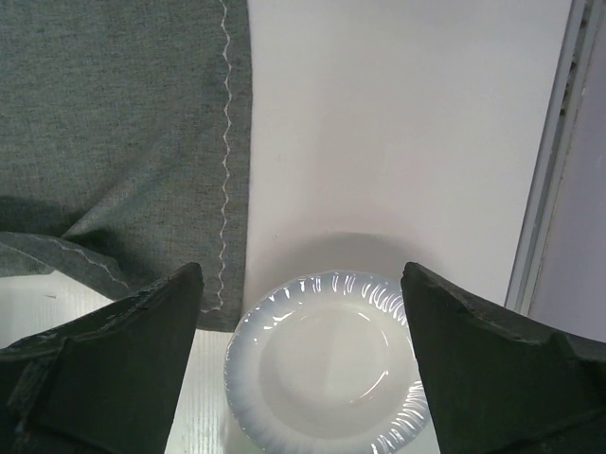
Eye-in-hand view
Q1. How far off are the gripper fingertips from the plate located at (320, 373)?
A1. roughly 259 millimetres

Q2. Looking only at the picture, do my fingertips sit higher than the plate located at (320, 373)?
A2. Yes.

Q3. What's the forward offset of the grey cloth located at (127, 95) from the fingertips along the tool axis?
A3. Around 205 millimetres to go.

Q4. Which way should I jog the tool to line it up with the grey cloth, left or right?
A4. The answer is left.

